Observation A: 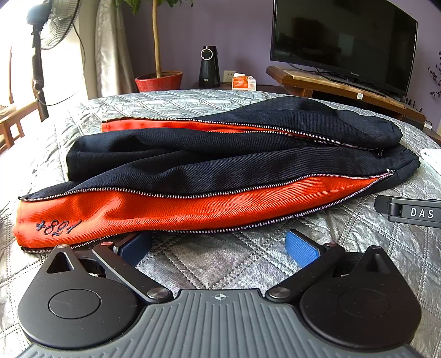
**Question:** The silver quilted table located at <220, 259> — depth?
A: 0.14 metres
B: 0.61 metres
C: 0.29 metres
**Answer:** A

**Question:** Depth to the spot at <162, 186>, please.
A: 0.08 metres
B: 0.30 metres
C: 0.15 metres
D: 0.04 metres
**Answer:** C

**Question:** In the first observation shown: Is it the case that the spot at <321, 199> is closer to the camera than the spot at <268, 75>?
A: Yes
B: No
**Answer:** A

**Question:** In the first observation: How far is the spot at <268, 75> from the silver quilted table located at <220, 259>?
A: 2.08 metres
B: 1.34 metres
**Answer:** B

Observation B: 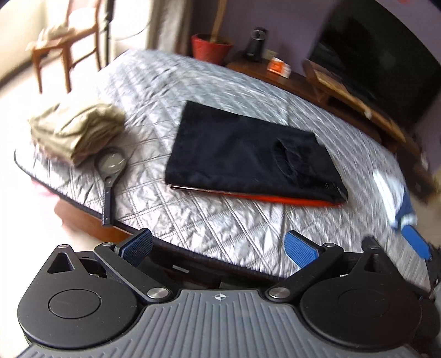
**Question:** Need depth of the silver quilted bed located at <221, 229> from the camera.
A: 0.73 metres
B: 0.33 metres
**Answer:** B

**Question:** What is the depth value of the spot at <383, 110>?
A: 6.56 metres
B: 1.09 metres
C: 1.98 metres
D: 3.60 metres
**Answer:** B

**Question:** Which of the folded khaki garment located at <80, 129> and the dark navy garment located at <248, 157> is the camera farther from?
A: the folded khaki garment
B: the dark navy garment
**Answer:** B

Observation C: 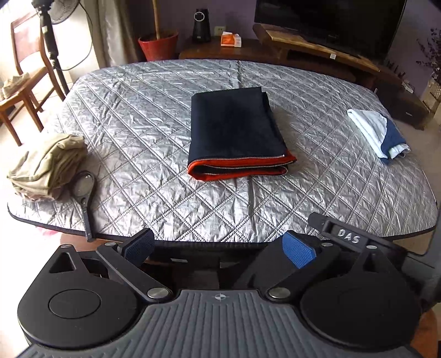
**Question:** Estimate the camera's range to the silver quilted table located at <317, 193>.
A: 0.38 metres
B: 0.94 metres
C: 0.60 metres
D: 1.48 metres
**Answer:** A

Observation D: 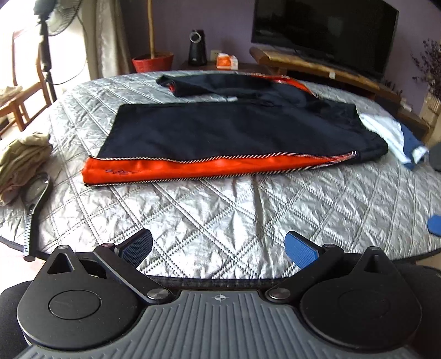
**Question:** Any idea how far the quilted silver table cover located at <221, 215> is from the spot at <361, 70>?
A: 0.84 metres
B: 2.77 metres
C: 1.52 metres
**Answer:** C

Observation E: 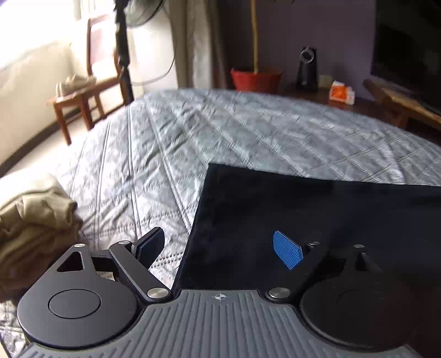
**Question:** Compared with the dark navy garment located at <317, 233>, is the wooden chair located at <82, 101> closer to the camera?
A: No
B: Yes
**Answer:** A

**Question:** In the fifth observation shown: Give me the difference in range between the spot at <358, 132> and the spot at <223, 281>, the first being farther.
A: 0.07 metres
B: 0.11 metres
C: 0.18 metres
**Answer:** C

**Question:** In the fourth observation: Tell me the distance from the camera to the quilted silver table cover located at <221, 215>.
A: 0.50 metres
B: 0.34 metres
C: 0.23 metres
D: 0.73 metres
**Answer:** C

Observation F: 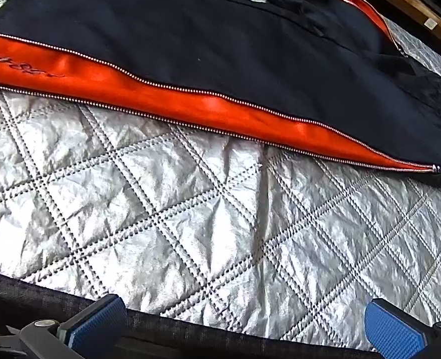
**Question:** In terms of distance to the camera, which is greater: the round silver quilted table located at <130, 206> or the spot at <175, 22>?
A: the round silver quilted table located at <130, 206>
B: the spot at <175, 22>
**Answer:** B

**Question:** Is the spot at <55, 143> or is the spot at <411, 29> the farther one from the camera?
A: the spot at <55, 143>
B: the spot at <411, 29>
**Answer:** B

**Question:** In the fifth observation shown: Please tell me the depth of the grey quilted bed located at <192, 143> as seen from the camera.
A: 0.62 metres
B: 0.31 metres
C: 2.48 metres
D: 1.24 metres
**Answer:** B

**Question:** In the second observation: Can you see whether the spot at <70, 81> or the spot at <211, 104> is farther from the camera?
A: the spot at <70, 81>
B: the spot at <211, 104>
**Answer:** A

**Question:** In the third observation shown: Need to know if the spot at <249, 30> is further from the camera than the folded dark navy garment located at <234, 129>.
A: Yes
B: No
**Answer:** A

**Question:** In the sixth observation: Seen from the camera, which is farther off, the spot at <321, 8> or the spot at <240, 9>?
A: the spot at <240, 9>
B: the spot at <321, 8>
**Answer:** B

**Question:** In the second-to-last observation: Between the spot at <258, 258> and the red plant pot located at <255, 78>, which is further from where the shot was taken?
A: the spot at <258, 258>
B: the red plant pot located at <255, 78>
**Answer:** B

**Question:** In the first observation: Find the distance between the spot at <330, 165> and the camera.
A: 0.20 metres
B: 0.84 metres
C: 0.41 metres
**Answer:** A

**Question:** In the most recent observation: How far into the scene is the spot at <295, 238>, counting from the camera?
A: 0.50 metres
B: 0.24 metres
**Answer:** B

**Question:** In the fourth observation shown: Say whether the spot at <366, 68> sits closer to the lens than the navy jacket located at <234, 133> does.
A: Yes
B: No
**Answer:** B

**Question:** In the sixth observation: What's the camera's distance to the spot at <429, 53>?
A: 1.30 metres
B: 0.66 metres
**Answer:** B

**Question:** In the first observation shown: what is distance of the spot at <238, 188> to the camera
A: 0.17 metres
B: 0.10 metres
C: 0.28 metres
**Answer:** A

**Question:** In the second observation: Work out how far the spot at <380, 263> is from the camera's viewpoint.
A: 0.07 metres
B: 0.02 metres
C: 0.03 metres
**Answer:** A

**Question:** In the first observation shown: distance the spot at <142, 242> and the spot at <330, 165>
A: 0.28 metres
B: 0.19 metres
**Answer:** B

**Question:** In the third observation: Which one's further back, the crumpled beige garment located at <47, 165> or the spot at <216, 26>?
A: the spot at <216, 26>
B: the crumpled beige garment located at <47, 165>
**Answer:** A

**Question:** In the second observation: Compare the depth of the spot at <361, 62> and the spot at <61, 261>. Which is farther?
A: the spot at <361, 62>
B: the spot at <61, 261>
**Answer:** A

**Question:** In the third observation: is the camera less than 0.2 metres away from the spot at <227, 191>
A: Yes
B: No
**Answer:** B

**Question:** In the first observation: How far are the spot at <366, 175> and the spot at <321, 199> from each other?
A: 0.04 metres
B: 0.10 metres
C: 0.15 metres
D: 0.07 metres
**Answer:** B

